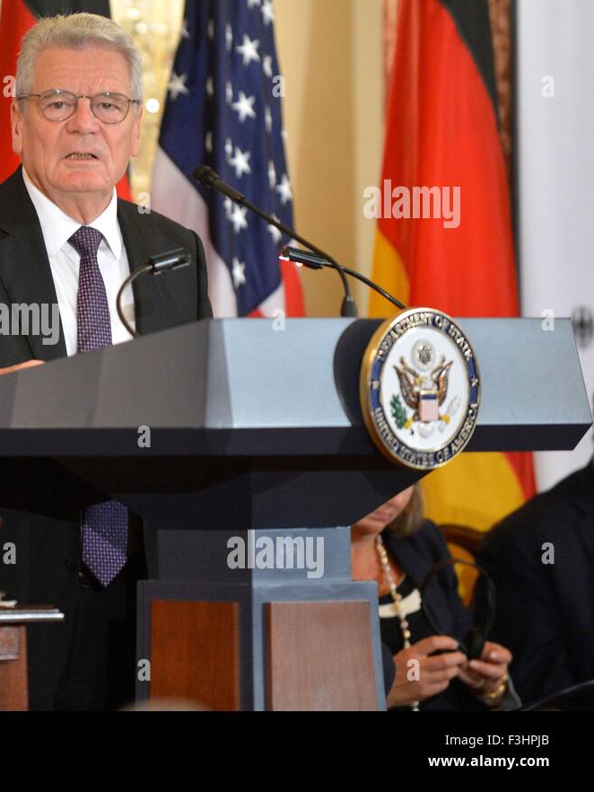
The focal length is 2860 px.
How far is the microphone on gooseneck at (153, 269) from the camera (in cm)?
320.7
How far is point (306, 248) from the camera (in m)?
3.820
